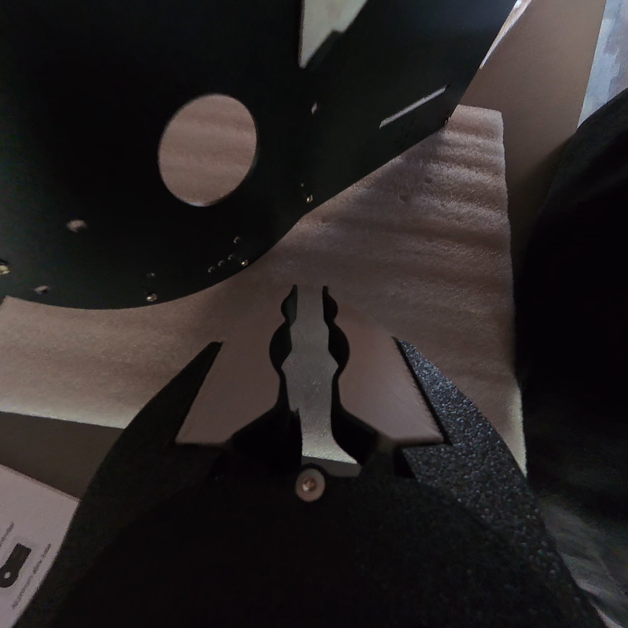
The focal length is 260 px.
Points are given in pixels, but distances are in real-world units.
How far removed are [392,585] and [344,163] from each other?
0.574ft

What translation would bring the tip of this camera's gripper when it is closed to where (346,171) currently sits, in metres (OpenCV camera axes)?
(0.021, -0.076, 0.014)

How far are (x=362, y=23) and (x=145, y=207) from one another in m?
0.10

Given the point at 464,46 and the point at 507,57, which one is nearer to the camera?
the point at 464,46

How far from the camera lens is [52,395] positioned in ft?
0.47

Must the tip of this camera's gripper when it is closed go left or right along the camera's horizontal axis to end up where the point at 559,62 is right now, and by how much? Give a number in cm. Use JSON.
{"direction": "right", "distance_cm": 23.0}

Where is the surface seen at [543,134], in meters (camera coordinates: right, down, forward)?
(0.193, -0.151, 0.221)

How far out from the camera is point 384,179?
19.4cm

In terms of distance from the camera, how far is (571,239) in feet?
0.50

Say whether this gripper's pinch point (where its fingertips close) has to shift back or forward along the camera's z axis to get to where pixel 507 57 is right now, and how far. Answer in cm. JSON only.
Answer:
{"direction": "forward", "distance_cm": 9.2}

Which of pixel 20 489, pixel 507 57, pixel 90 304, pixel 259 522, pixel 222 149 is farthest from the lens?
pixel 507 57

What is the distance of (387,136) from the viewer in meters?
0.17

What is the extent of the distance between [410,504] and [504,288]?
17.7cm

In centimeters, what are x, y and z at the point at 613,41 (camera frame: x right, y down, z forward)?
(242.5, -220.8, 213.4)

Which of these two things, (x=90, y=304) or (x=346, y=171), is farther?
(x=346, y=171)

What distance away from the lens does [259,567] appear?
0.04m

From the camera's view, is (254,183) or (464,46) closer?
(254,183)

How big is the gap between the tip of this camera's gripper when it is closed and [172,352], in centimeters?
9.0

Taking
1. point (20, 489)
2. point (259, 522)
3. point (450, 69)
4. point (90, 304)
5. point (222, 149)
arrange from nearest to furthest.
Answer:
1. point (259, 522)
2. point (90, 304)
3. point (20, 489)
4. point (450, 69)
5. point (222, 149)

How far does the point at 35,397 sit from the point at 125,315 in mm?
60

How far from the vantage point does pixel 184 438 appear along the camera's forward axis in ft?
0.21

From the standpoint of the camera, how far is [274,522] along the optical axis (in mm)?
46

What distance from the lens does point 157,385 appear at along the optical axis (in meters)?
0.15

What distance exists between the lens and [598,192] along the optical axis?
14.4cm

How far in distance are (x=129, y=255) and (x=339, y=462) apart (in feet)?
0.47

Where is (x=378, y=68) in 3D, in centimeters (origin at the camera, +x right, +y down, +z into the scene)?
(2.9, -10.8, 11.6)

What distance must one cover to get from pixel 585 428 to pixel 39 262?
232 mm
